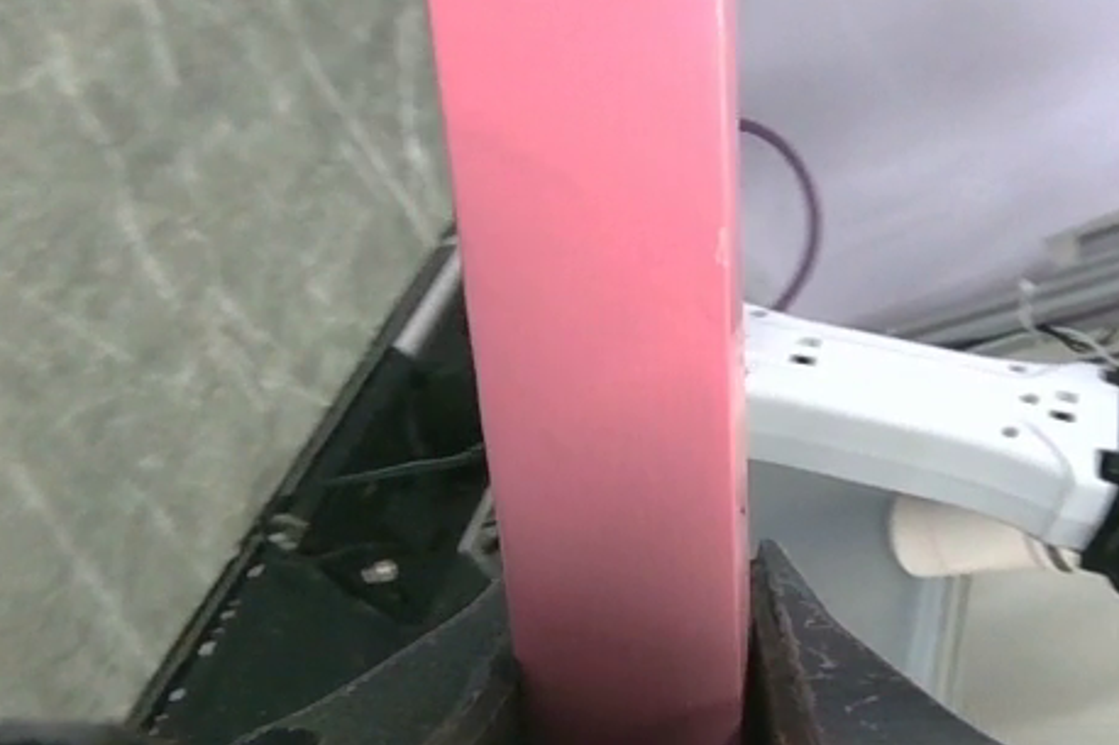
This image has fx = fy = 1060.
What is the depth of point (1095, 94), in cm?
62.2
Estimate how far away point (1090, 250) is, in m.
0.720
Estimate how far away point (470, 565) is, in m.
0.531
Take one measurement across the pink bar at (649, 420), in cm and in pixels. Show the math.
Actual size ≈ 2.0 cm
Opposite edges: (485, 424), (741, 418)
Apparent size = √((741 − 485)² + (424 − 418)²) = 256 px
